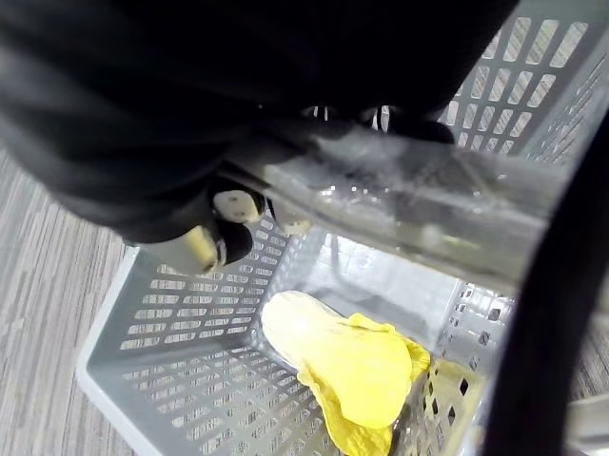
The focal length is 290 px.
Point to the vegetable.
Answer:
[355, 368]

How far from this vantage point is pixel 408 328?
1.005 ft

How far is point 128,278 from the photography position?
0.767 ft

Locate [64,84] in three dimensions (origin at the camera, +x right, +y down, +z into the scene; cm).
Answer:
(-3.5, -2.3, 4.3)

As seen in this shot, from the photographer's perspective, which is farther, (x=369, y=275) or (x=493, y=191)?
(x=369, y=275)

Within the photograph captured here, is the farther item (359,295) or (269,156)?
(359,295)

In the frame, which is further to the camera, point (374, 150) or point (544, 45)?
point (544, 45)

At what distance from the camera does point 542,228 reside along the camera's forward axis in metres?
0.049

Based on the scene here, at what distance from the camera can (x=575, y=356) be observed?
4.8 centimetres

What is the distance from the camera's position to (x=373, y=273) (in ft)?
1.106

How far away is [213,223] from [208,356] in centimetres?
23.6

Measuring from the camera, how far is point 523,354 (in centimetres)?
5.1

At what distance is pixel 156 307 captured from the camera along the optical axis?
252mm

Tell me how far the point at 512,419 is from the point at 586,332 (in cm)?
2.0

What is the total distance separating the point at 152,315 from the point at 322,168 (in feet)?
0.792

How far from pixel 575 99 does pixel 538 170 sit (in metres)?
0.177

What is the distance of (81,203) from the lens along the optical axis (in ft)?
0.216

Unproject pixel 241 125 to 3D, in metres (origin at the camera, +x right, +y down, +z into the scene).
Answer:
(-0.012, -0.025, 0.062)
